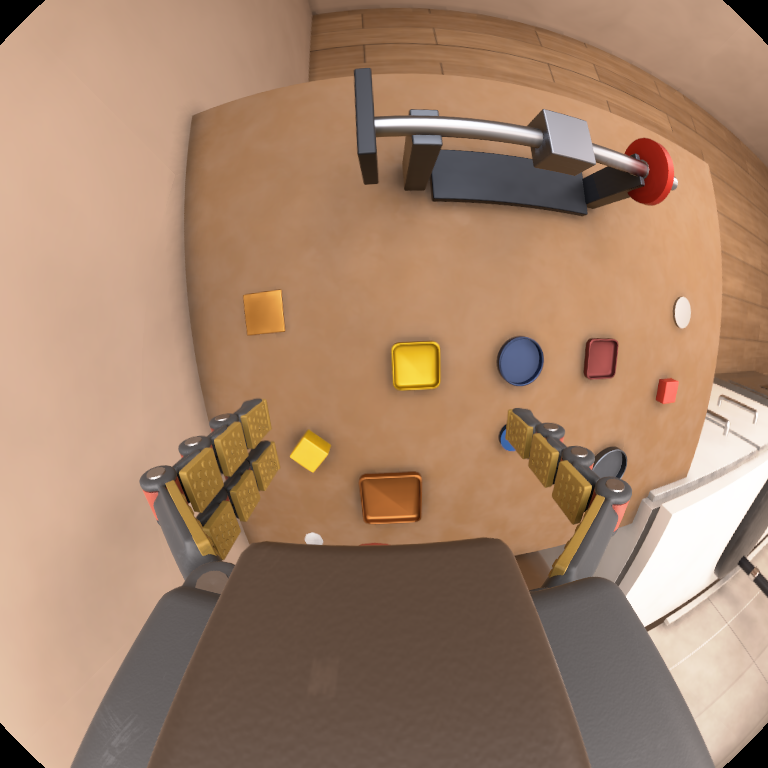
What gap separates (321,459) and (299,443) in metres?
0.036

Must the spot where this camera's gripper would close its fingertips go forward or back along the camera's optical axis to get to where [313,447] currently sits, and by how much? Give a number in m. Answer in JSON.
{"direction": "forward", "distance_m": 0.225}

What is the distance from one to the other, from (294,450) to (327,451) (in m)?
0.045

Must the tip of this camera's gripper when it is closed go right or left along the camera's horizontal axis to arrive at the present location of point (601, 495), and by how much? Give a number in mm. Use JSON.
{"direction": "right", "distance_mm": 71}

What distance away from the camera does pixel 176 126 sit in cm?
25.3

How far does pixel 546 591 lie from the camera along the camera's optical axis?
4.0 centimetres

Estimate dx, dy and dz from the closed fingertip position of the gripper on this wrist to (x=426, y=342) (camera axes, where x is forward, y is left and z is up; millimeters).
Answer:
(200, -48, 76)

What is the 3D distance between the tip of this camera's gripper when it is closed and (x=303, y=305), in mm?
257

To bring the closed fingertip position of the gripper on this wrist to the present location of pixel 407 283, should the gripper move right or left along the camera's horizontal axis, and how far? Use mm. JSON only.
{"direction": "right", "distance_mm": 26}

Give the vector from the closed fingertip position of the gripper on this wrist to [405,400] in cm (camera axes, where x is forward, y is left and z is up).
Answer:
(23.5, -2.5, 0.4)

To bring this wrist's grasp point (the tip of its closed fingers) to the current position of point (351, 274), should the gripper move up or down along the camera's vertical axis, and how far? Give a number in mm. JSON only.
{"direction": "up", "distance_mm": 158}

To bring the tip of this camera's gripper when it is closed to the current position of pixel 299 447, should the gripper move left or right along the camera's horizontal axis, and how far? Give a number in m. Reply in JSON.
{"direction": "left", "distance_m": 0.115}

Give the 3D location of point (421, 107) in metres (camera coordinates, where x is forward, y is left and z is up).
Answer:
(0.288, -0.049, 0.363)

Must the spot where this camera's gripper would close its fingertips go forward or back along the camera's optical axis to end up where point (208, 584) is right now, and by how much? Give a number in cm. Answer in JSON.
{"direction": "back", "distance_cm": 12.2}

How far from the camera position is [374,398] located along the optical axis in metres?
0.402

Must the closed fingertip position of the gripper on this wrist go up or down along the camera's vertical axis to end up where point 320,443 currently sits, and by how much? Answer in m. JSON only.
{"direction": "down", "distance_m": 0.054}

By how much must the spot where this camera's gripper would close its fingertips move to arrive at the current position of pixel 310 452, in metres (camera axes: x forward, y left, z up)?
(0.227, 0.100, -0.065)

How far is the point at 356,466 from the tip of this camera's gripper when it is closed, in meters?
0.283

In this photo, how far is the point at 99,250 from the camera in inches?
7.53

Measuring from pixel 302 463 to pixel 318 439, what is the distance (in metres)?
0.040
